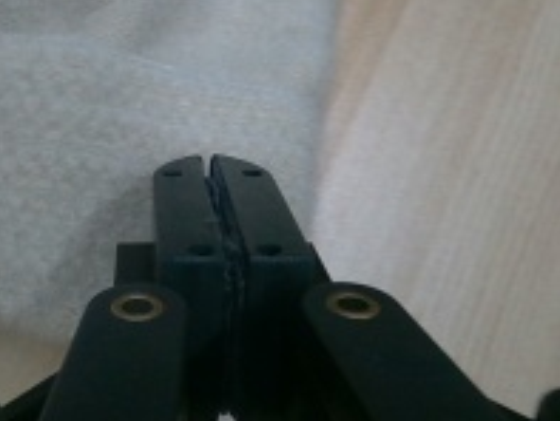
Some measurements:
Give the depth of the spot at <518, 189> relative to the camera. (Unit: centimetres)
About 15.5 cm.
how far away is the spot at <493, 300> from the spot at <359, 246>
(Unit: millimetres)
About 33 mm.
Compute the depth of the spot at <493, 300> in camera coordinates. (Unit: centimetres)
About 14.4 cm.
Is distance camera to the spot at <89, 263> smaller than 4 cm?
No.
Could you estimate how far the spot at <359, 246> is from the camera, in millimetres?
About 135 mm.
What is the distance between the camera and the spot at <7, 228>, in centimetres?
About 10.2 cm.
